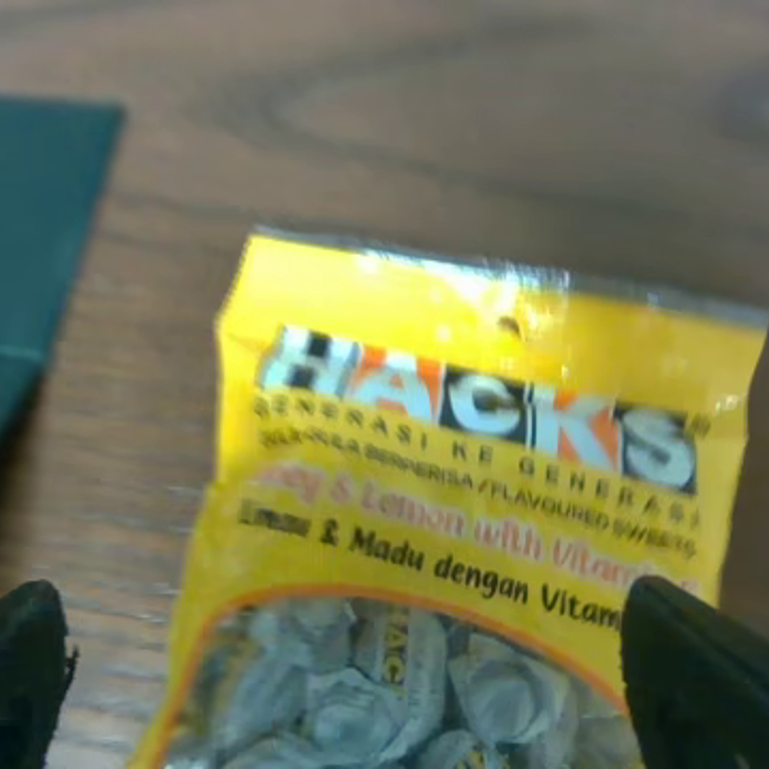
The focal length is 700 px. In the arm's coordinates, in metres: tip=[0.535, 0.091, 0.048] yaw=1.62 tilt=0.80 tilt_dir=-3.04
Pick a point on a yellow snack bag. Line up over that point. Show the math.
Yellow snack bag: pixel (483, 434)
Spot straight below the gripper: (340, 639)
Offset right in the picture ≈ 0.028 m
Offset up in the picture ≈ 0.038 m
Picture right, in the arm's axes = (cos(yaw), sin(yaw)) = (cos(1.62), sin(1.62)) = (-0.049, 0.999)
Picture up, in the arm's axes = (-sin(yaw), cos(yaw)) = (-0.999, -0.049)
Move = offset right × picture right + offset up × picture up = 0.028 × (-0.049, 0.999) + 0.038 × (-0.999, -0.049) = (-0.039, 0.026) m
New position = tip + move = (0.535, 0.091) + (-0.039, 0.026) = (0.496, 0.117) m
Distance to move = √((-0.039)² + 0.026²) = 0.047 m
Lined up before the move (within 0.02 m)? 0.047 ≥ 0.02, so no
